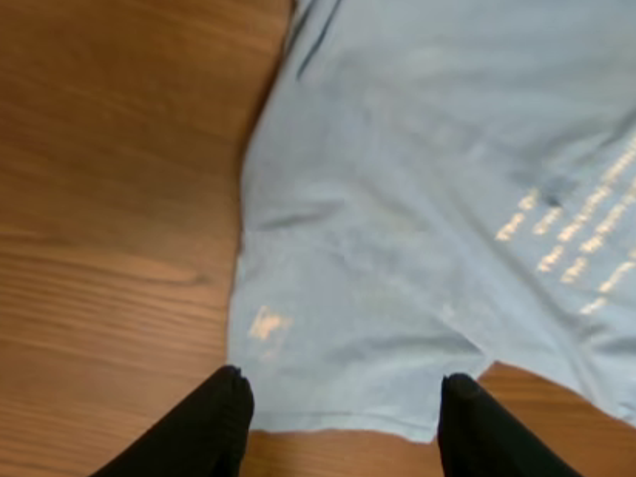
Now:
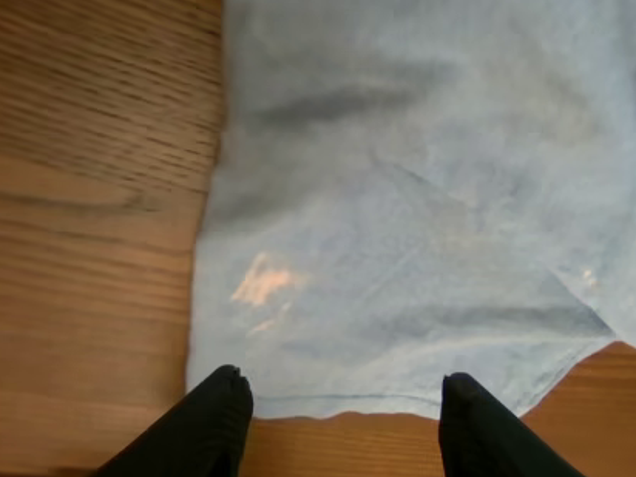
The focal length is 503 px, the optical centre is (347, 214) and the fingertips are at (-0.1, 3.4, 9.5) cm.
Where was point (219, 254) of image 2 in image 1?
[241, 306]
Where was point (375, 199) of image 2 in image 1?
[319, 270]
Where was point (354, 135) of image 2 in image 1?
[300, 235]
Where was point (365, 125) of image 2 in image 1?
[306, 230]
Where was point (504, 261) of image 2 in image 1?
[402, 306]
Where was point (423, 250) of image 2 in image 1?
[354, 301]
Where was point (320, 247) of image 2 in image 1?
[294, 301]
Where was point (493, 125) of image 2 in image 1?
[369, 228]
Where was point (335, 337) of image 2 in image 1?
[313, 363]
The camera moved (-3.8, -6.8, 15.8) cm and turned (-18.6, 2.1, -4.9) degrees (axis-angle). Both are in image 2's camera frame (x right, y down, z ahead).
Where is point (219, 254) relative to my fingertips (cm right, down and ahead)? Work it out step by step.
Match in image 1: (241, 306)
Lens distortion: small
Without the rotation = (241, 306) rotated by (18.6, -2.1, 4.9) degrees = (221, 131)
Parallax in y = 131 - 254 = -123 px
Pixels from centre = 131 - 214 = -83 px
Depth = (focal length * move down - pixels from centre * move ahead) / parallax = (503 * (-6.8) - (-83) * 15.8) / (-123) = (-3420.4 - (-1311.4)) / (-123) = -2109 / (-123) = 17.1 cm
Right of the camera = (x - centre x) * depth / focal length = (219 - 347) * 17.1 / 503 = -4.4 cm
Down from the camera = (y - centre y) * depth / focal length = (254 - 214) * 17.1 / 503 = 1.4 cm
Offset = (right, down, depth) - fingertips = (-4.4, 1.4, 17.1) - (-0.1, 3.4, 9.5) = (-4.3, -2.0, 7.6) cm
Is that point where the fingertips would close? no
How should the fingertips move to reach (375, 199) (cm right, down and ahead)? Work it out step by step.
Match in image 1: (319, 270)
Lens distortion: small
Without the rotation = (319, 270) rotated by (18.6, -2.1, 4.9) degrees = (302, 101)
Parallax in y = 101 - 199 = -98 px
Pixels from centre = 101 - 214 = -113 px
Depth = (focal length * move down - pixels from centre * move ahead) / parallax = (503 * (-6.8) - (-113) * 15.8) / (-98) = (-3420.4 - (-1785.4)) / (-98) = -1635 / (-98) = 16.7 cm
Right of the camera = (x - centre x) * depth / focal length = (375 - 347) * 16.7 / 503 = 0.9 cm
Down from the camera = (y - centre y) * depth / focal length = (199 - 214) * 16.7 / 503 = -0.5 cm
Offset = (right, down, depth) - fingertips = (0.9, -0.5, 16.7) - (-0.1, 3.4, 9.5) = (1.0, -3.9, 7.2) cm
Is that point where the fingertips would close? no
